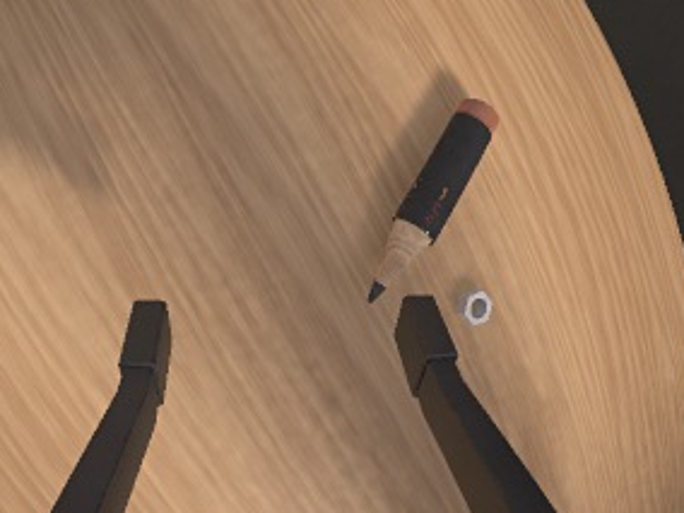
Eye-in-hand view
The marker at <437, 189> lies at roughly 17.9 cm from the camera.
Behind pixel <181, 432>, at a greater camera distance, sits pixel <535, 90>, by 4.7 cm.
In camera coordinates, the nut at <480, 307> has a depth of 20.6 cm.
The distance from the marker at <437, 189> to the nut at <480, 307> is 5.9 cm.
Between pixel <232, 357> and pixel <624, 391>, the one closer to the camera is pixel <232, 357>.
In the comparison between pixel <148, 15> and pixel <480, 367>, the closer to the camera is pixel <148, 15>.
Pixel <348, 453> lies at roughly 19.1 cm from the camera.
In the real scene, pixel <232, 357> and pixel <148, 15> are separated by 13.3 cm, point to point.
